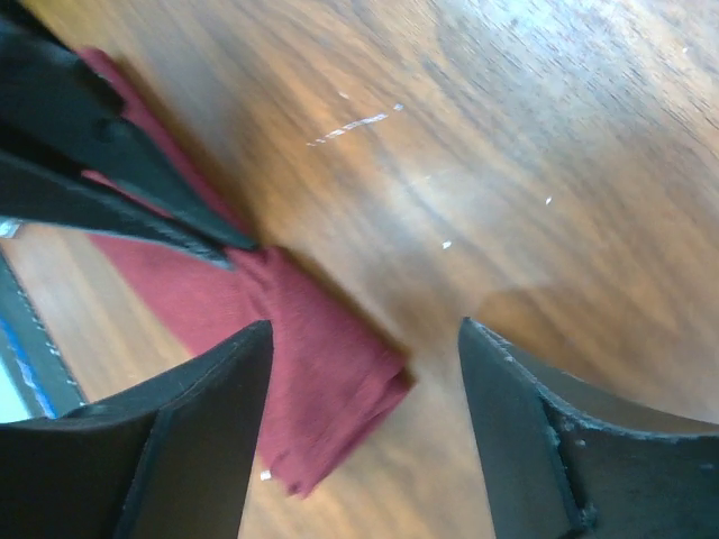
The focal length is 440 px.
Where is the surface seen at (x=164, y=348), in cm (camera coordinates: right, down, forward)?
(-13.0, 4.6, 28.0)

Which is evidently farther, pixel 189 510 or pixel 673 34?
pixel 673 34

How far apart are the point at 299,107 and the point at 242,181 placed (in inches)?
1.91

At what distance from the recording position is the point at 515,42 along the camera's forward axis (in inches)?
5.23

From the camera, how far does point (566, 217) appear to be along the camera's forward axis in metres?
0.135

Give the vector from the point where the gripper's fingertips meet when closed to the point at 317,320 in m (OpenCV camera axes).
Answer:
(-0.020, 0.000, 0.032)

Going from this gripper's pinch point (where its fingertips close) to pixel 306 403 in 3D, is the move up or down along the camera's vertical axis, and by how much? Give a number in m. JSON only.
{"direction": "down", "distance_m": 0.033}

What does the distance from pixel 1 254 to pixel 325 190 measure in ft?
1.277

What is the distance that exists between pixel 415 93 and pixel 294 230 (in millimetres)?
79

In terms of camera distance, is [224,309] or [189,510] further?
[224,309]

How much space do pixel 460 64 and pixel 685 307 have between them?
100 millimetres

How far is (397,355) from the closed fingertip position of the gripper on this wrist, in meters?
0.035

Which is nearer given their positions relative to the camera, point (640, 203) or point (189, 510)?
point (189, 510)

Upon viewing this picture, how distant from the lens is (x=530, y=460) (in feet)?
0.280

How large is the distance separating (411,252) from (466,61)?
0.067 m

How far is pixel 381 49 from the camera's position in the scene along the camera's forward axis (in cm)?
15.7

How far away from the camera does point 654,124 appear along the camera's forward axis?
0.118m

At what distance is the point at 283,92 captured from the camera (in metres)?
0.185

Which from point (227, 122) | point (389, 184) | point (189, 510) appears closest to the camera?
point (189, 510)

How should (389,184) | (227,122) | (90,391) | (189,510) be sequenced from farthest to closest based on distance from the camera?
(90,391) > (227,122) > (389,184) > (189,510)

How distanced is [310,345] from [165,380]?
89mm

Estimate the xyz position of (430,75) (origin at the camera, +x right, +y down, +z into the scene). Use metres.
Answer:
(0.021, -0.068, 0.149)

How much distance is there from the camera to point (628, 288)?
0.427 feet

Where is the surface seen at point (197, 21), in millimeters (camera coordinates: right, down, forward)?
(-80, -119, 204)

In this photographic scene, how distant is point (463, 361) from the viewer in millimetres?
145

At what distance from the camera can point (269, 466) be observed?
0.190m

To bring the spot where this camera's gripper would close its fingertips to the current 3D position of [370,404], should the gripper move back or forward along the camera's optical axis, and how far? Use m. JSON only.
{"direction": "forward", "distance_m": 0.022}
